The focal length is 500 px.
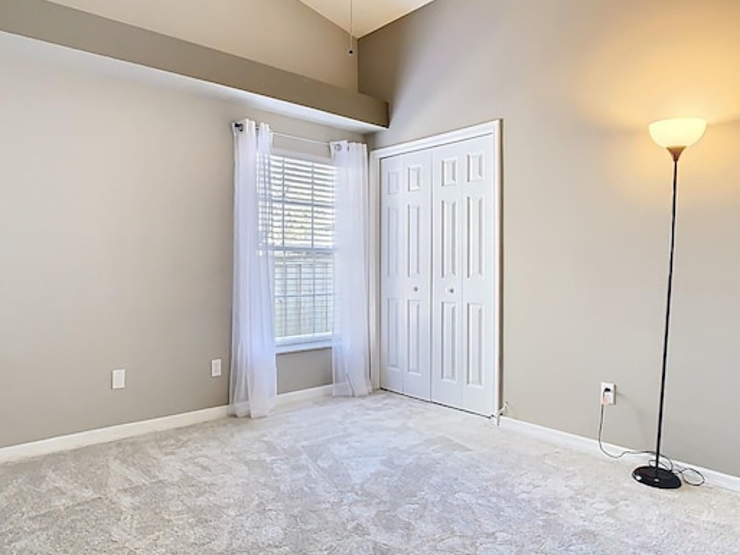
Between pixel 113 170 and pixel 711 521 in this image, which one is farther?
pixel 113 170

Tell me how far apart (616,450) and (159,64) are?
12.2 feet

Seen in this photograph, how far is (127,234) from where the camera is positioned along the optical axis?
3.40m

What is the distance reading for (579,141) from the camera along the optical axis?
324 cm

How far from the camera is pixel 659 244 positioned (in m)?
2.88

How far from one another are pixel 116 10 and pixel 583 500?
4.06 m

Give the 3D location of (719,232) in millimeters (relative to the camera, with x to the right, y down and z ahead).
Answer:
(1849, -239, 2660)

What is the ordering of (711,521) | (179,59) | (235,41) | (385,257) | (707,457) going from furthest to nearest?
(385,257), (235,41), (179,59), (707,457), (711,521)

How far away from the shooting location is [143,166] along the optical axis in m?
3.46

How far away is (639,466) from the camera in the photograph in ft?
9.57

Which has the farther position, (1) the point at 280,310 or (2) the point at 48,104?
(1) the point at 280,310

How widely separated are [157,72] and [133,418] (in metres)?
2.32

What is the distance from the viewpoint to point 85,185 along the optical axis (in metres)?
3.21

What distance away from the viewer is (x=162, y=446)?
10.6 ft

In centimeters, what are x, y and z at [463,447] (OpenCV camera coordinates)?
(60, 108, 323)

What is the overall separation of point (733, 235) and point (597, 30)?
150cm

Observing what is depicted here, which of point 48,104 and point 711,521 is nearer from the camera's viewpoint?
point 711,521

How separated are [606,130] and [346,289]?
2384mm

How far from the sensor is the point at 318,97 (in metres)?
4.01

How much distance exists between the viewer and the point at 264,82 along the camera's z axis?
370 centimetres

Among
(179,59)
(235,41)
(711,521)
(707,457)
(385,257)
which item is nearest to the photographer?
(711,521)

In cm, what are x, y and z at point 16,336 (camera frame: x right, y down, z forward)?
(-210, 35, 299)

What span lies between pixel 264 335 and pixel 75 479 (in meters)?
1.56
